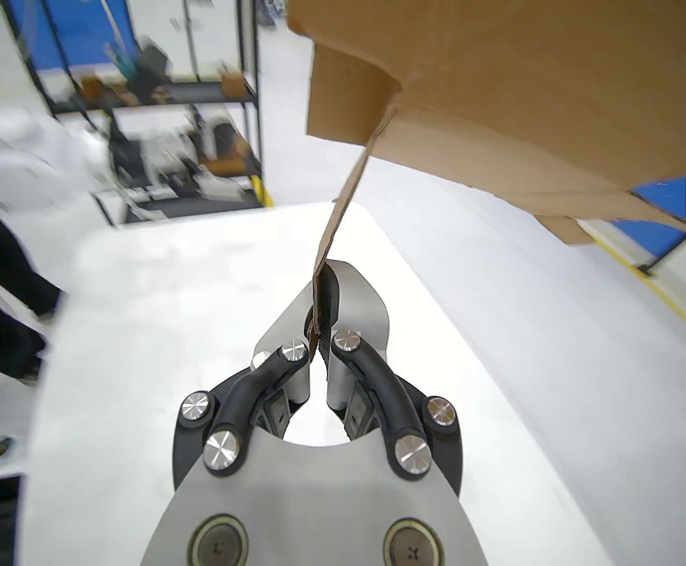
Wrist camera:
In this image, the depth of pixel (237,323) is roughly 39.5 cm.
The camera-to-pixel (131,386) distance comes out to 32.4 cm.
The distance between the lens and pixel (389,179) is 217.0 cm.
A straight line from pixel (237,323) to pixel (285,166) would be 199.1 cm long.
